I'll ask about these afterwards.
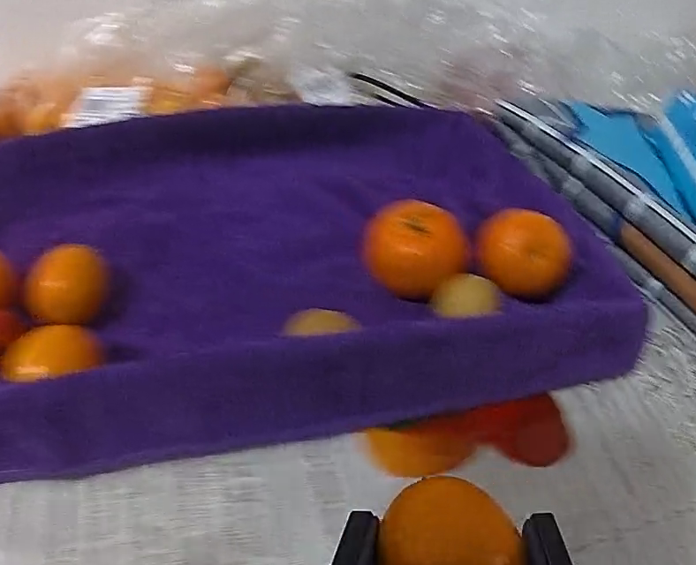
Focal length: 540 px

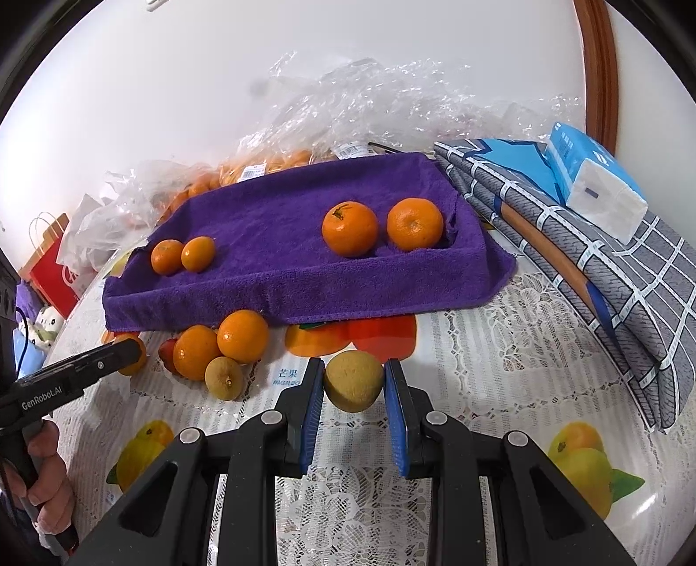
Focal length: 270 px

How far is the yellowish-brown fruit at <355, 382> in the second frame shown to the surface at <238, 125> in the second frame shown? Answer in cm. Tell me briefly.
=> Around 50.7 centimetres, point to point.
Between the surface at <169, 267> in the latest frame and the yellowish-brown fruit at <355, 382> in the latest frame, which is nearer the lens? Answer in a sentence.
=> The yellowish-brown fruit at <355, 382> in the latest frame is nearer the lens.
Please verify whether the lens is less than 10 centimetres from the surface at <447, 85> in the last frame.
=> no
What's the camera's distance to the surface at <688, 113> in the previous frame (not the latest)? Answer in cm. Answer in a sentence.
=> The depth is 35.2 centimetres.
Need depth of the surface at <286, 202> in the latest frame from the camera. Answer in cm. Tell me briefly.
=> Estimated at 31.6 centimetres.
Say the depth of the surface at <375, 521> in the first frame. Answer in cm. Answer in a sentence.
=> I'd say 10.8 centimetres.
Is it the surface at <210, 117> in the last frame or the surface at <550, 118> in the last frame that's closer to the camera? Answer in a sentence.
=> The surface at <550, 118> in the last frame is closest.
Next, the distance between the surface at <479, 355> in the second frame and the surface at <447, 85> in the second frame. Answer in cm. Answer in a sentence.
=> That's roughly 41.6 centimetres.
